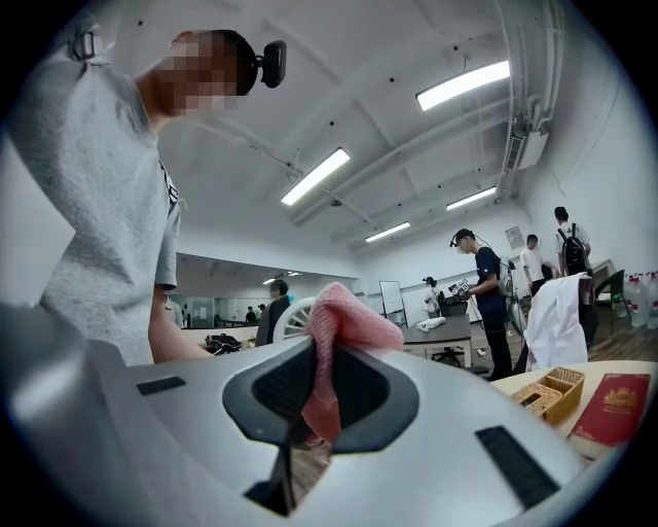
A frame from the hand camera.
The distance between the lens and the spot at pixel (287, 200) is 2.30 m.
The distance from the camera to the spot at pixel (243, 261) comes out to 2.82 m.
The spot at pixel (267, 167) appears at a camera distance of 2.52 m.
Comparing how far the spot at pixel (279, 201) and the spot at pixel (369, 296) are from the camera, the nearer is the spot at pixel (279, 201).
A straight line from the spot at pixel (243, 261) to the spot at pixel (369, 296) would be 4.13 m long.
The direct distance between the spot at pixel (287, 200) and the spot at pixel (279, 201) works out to 1.29 m.
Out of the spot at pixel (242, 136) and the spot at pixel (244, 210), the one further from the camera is the spot at pixel (244, 210).
